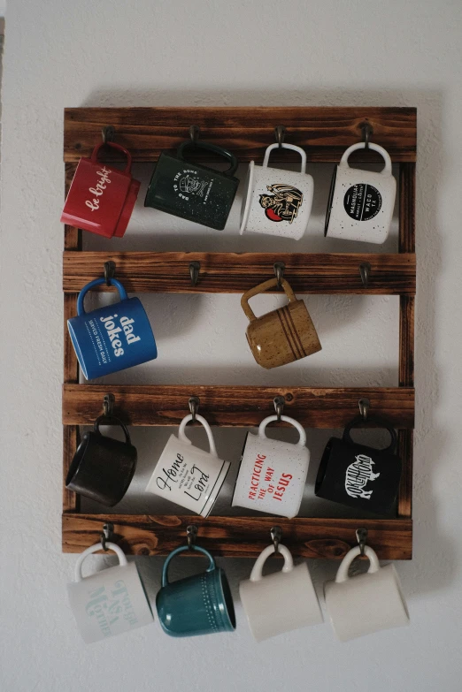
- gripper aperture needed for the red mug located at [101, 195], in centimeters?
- Around 7.9cm, I'd say.
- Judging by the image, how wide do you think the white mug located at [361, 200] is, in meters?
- I'd put it at 0.080m.
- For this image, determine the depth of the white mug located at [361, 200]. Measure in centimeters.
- 108.3cm or so.
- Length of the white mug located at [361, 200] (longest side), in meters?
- Looks like 0.120m.
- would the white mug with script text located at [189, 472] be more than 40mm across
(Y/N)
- Y
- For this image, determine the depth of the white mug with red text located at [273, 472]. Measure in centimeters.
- Around 108.0cm.
